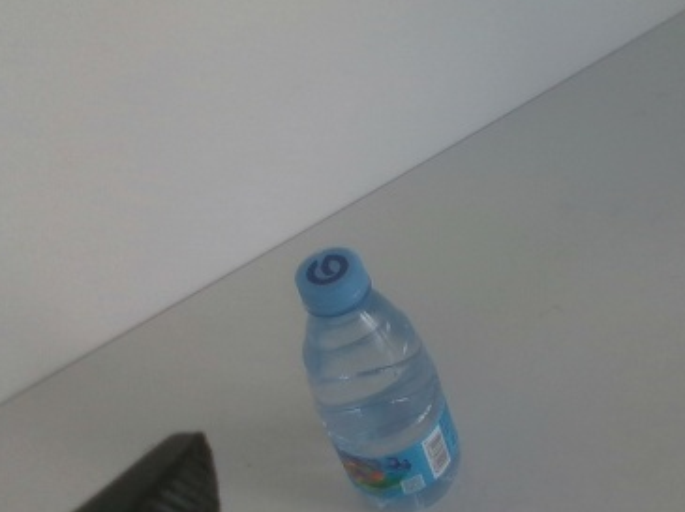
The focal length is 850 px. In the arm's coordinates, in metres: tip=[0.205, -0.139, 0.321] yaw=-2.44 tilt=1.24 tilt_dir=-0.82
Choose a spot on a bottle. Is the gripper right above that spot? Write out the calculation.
Bottle: pixel (383, 396)
Going straight down, the gripper lands: below the picture
Error right in the picture ≈ -0.073 m
Error up in the picture ≈ 0.207 m
Picture right, in the arm's axes = (cos(yaw), sin(yaw)) = (cos(-2.44), sin(-2.44)) = (-0.764, -0.645)
Picture up, in the arm's axes = (-sin(yaw), cos(yaw)) = (0.645, -0.764)
Move = error right · picture right + error up · picture up = -0.073 · (-0.764, -0.645) + 0.207 · (0.645, -0.764) = (0.189, -0.111) m
Goal = tip + move = (0.205, -0.139) + (0.189, -0.111) = (0.394, -0.250) m
Length of the move = √(0.189² + (-0.111)²) = 0.219 m
Lined up (within 0.02 m)? 0.219 ≥ 0.02, so no
